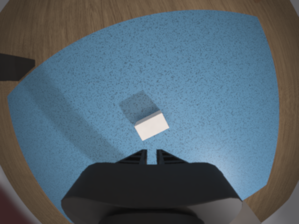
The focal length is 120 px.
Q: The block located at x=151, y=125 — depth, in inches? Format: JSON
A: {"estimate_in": 9.8}
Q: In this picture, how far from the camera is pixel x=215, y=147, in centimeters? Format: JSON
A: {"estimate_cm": 30.1}
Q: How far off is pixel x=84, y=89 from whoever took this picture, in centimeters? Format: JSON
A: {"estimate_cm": 28.0}
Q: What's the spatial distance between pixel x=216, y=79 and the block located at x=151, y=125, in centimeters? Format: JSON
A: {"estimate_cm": 20.3}
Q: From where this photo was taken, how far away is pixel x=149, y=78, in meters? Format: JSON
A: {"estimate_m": 0.275}
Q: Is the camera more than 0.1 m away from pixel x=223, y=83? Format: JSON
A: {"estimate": true}
